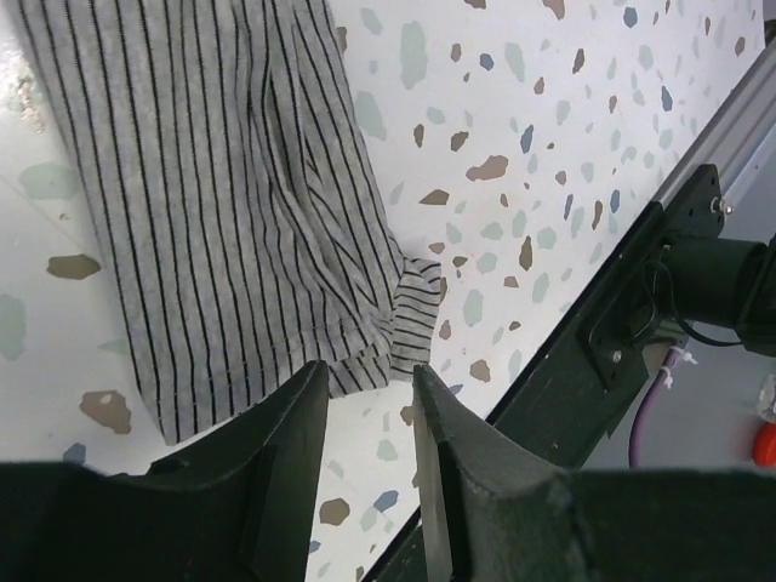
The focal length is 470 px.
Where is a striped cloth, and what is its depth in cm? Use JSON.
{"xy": [211, 136], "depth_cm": 16.4}
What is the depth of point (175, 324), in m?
0.168
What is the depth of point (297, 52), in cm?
17.6
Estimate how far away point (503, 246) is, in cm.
26.8
